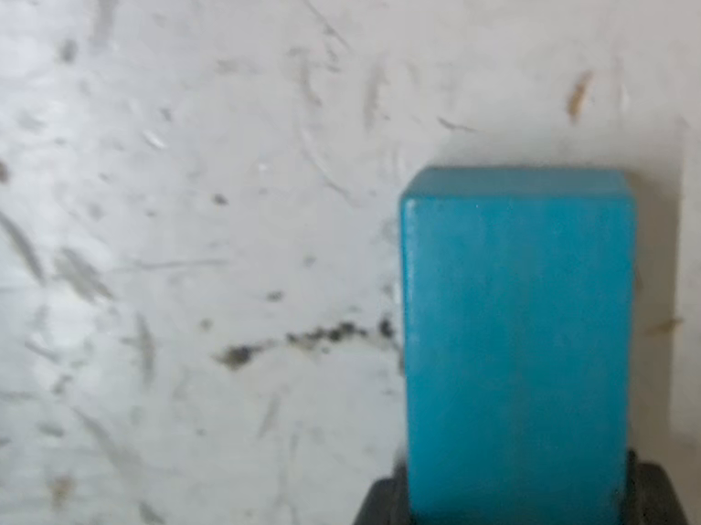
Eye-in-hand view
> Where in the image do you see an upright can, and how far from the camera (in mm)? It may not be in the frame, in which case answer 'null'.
null
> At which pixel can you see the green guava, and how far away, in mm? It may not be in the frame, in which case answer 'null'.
null
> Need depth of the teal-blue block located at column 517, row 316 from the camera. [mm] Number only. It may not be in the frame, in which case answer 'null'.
74
